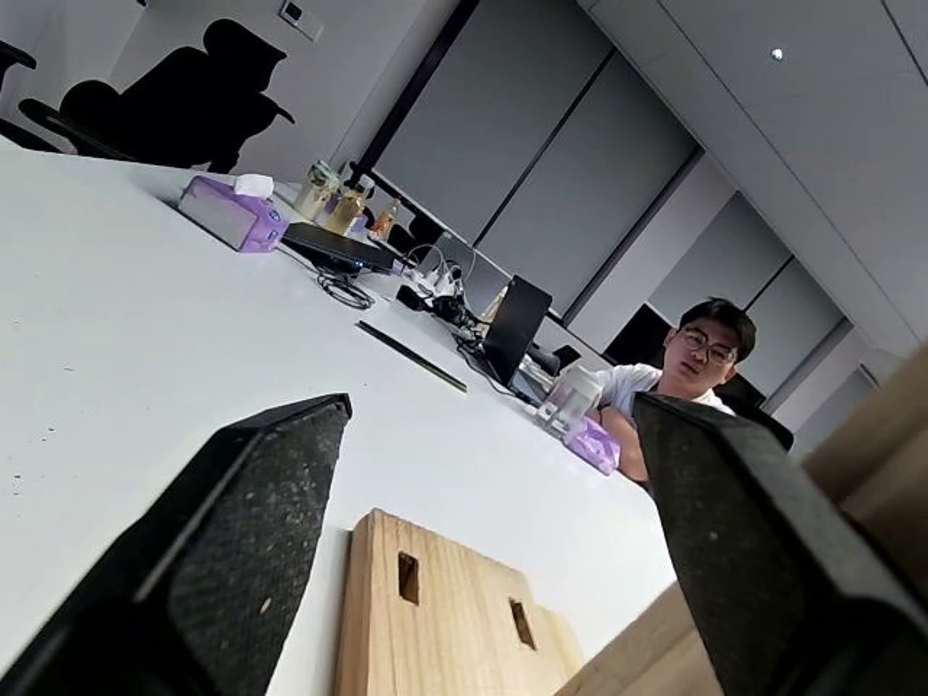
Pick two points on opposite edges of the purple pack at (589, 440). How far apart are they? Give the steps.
True size: about 12.2 cm
Endpoints: (573, 429), (618, 461)
Size in pixels = sqrt((618 - 573)^2 + (461 - 429)^2) = 55 px
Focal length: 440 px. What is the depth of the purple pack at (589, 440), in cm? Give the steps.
Depth = focal length * true size / size in pixels = 440 * 12.2 / 55 = 97.6 cm
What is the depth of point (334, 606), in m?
0.233
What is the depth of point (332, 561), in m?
0.258
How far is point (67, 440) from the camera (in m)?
0.218
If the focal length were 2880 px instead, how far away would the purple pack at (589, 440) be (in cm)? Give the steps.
Depth = focal length * true size / size in pixels = 2880 * 12.2 / 55 = 638.8 cm
